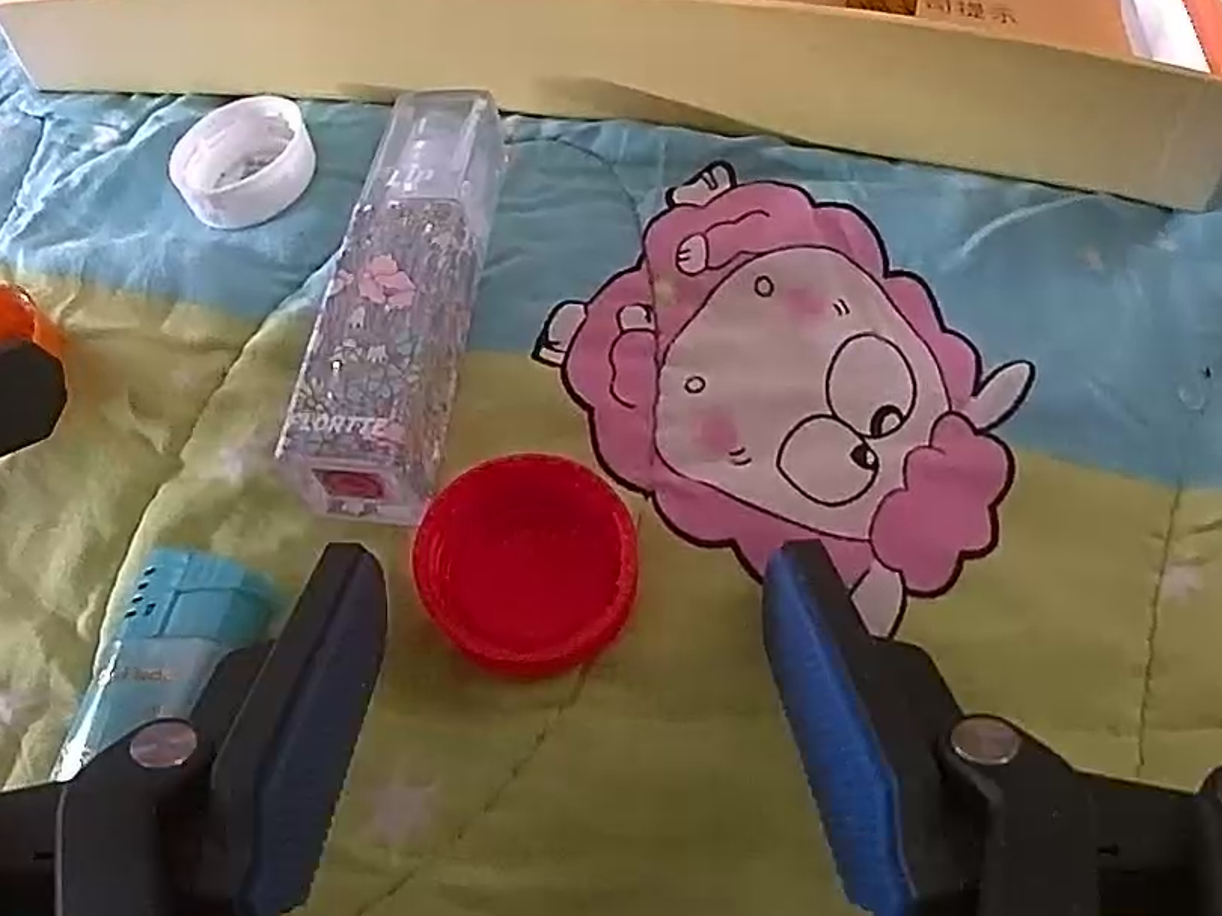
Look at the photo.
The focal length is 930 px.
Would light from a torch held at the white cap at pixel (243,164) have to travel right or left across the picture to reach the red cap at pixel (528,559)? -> right
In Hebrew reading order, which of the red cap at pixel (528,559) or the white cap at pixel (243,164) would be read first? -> the red cap
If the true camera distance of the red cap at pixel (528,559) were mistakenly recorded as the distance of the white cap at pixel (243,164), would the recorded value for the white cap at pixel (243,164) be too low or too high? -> too low
